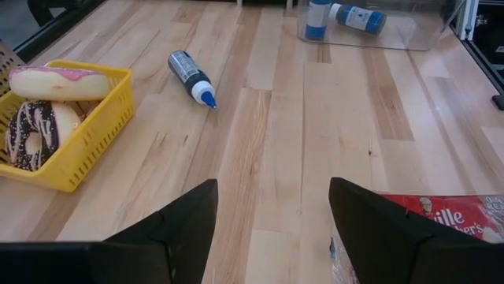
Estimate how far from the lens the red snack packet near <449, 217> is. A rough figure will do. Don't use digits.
Twenty-three centimetres
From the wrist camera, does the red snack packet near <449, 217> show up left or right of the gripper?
Right
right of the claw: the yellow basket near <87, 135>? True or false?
False
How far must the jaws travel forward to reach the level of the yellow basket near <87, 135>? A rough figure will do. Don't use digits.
Fifteen centimetres
